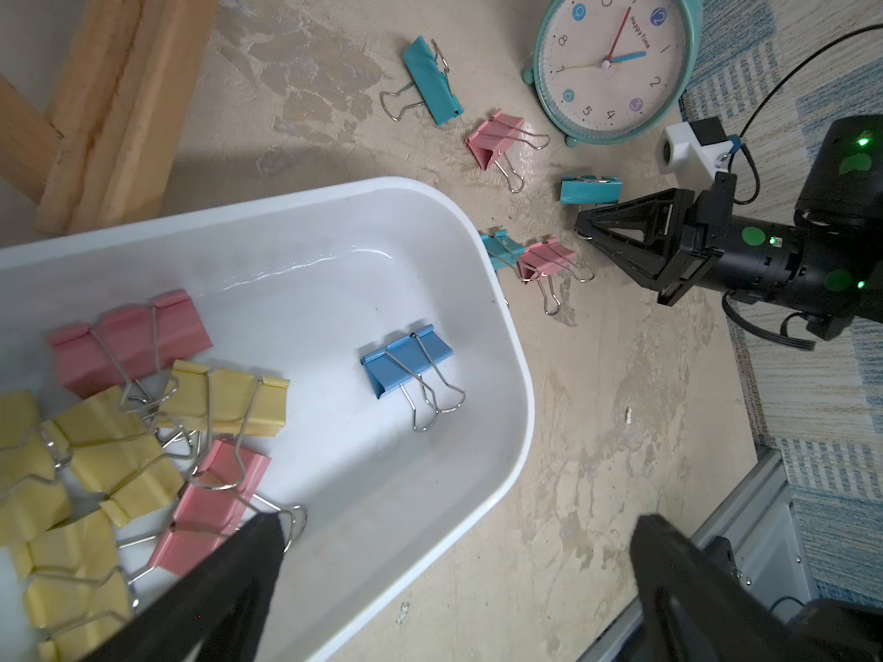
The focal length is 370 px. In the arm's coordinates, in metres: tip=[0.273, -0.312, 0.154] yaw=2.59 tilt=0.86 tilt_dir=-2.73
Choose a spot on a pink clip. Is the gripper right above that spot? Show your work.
Pink clip: pixel (87, 370)
Spot straight below the gripper: (327, 464)
Error right in the picture ~ -0.100 m
Error up in the picture ~ 0.043 m
Picture right, in the arm's axes = (cos(yaw), sin(yaw)) = (cos(2.59), sin(2.59)) = (-0.852, 0.524)
Picture up, in the arm's axes = (-sin(yaw), cos(yaw)) = (-0.524, -0.852)
Move = error right * picture right + error up * picture up = -0.100 * (-0.852, 0.524) + 0.043 * (-0.524, -0.852) = (0.063, -0.089) m
Target = tip + move = (0.273, -0.312) + (0.063, -0.089) = (0.336, -0.401) m
Length of the move = sqrt(0.063**2 + (-0.089)**2) = 0.109 m
Lined up (within 0.02 m)? 0.109 >= 0.02, so no
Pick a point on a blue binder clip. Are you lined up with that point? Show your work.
Blue binder clip: pixel (421, 60)
Spot straight below the gripper: (327, 464)
Error right in the picture ~ 0.042 m
Error up in the picture ~ 0.251 m
Picture right, in the arm's axes = (cos(yaw), sin(yaw)) = (cos(2.59), sin(2.59)) = (-0.852, 0.524)
Picture up, in the arm's axes = (-sin(yaw), cos(yaw)) = (-0.524, -0.852)
Move = error right * picture right + error up * picture up = 0.042 * (-0.852, 0.524) + 0.251 * (-0.524, -0.852) = (-0.167, -0.192) m
Target = tip + move = (0.273, -0.312) + (-0.167, -0.192) = (0.106, -0.504) m
Length of the move = sqrt((-0.167)**2 + (-0.192)**2) = 0.254 m
Lined up (within 0.02 m)? 0.254 >= 0.02, so no
